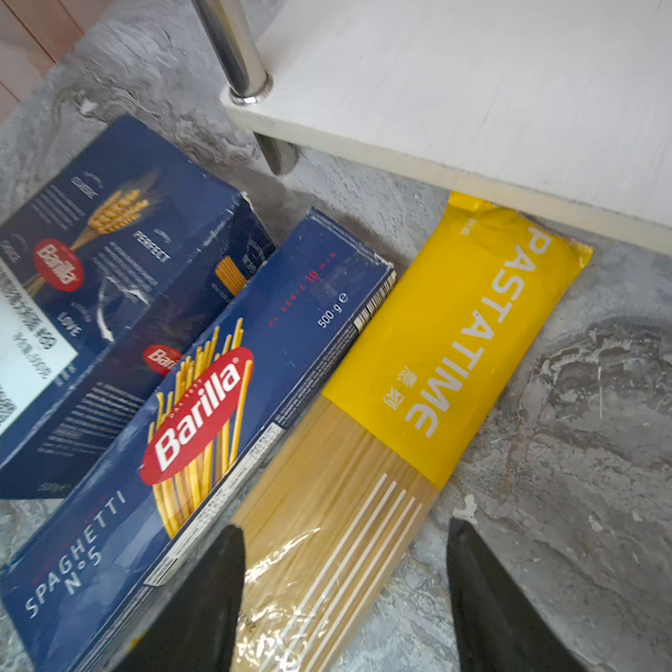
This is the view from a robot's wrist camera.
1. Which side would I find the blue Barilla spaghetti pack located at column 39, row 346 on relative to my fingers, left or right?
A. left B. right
A
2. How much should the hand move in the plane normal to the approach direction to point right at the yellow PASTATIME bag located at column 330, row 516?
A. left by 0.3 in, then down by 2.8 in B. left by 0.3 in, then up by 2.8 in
A
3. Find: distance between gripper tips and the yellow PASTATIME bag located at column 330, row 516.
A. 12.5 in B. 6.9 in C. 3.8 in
C
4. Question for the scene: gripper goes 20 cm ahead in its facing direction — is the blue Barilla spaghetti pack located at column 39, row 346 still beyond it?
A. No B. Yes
A
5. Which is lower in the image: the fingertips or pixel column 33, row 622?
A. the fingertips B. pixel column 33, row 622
B
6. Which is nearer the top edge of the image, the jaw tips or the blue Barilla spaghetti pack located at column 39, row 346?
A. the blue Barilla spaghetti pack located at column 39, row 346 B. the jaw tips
A
